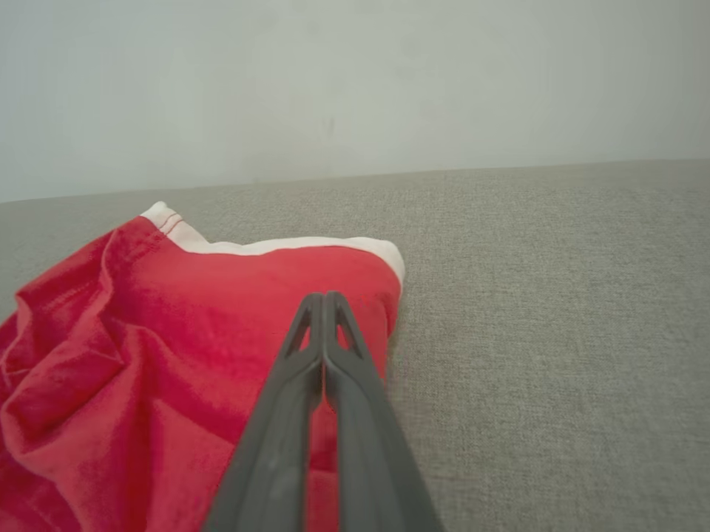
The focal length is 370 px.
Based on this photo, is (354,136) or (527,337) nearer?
(527,337)

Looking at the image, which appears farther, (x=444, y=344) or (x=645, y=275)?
(x=645, y=275)

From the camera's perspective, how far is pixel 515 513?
11.9 centimetres

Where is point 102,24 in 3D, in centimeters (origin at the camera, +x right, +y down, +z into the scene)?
(-31.3, -30.1, 44.7)

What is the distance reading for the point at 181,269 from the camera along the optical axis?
0.650 ft

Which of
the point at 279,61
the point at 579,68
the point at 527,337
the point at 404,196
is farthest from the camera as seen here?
the point at 279,61

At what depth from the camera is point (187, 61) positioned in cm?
45.7

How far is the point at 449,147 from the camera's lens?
462 millimetres

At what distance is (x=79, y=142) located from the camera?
556 mm

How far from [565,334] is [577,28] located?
35.1 cm

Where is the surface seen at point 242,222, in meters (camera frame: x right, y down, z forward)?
(-0.092, -0.035, 0.296)

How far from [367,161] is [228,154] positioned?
0.656 feet

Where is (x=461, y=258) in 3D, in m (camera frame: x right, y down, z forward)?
(0.064, -0.004, 0.222)

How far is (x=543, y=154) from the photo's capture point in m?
0.45

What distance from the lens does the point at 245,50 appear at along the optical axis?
438mm

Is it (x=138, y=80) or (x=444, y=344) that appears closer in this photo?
(x=444, y=344)

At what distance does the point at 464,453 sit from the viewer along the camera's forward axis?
135mm

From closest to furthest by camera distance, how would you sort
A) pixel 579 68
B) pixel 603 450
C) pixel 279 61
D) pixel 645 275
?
pixel 603 450
pixel 645 275
pixel 579 68
pixel 279 61

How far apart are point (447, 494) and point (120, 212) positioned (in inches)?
14.73

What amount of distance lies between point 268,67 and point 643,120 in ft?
1.39

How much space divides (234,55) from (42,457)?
1.498 ft

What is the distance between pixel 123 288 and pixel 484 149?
0.41m

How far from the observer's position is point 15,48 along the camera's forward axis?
482 millimetres
